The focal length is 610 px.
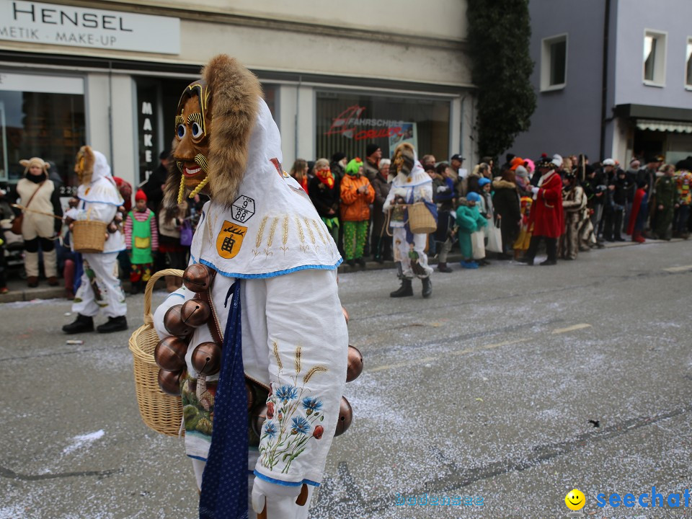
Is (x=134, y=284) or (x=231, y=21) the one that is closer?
(x=134, y=284)

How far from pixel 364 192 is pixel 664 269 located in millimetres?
5580

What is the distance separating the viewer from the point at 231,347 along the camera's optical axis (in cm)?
182

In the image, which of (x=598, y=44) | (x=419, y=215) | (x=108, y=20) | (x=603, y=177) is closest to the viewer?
(x=419, y=215)

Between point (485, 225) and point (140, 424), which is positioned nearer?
point (140, 424)

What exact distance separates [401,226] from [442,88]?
27.1ft

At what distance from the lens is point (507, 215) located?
502 inches

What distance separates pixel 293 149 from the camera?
13581mm

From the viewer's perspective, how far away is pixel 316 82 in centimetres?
1369

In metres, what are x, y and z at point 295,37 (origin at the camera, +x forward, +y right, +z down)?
(13.44, -1.12, -4.89)

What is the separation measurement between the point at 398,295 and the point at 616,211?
9062mm

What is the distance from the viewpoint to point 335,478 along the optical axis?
3.59 m

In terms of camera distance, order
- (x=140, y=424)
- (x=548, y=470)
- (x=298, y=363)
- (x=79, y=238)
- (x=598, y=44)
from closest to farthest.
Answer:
(x=298, y=363), (x=548, y=470), (x=140, y=424), (x=79, y=238), (x=598, y=44)

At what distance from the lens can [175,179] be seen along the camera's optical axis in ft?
7.44

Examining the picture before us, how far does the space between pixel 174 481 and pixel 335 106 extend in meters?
11.8

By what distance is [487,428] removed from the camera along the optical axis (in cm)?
425

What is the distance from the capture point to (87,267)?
21.7ft

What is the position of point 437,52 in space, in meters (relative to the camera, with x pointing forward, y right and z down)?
(15.41, 2.32, -5.23)

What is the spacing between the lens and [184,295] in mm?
2118

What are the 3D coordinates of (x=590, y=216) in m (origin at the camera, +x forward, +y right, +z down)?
(14.51, 5.81, -1.02)

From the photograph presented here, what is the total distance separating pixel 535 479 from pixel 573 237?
9.90 m

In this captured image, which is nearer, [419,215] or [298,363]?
[298,363]

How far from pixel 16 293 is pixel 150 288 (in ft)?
22.8
